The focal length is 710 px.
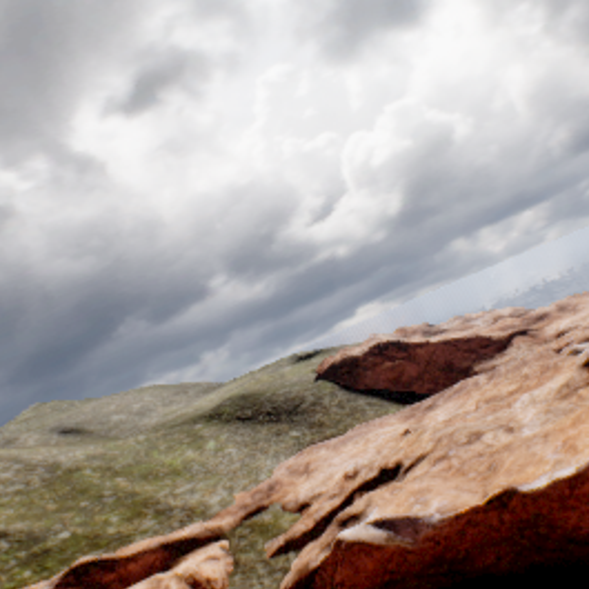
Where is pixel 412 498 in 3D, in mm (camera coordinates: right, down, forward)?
(8029, 13882, 49017)

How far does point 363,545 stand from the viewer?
152 feet

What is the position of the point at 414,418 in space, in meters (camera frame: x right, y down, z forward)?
(12.73, 13.16, 75.81)

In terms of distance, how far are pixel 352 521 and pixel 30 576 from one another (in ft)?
95.9

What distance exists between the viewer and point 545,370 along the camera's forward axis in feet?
236

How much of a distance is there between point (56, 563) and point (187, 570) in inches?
585

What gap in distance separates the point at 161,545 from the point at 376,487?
18.0m

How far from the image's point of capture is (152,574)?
57379mm

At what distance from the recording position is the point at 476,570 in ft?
156

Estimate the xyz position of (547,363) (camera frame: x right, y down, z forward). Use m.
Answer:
(26.01, 7.09, 73.07)

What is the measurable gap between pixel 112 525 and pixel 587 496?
140 ft

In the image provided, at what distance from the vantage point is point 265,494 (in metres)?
67.4

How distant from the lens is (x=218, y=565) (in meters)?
56.0

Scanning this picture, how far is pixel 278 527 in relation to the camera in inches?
2396

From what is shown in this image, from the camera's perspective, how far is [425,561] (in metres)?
46.4

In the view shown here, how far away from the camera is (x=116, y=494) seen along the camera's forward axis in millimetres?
74309

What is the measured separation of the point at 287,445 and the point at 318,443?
4.01m
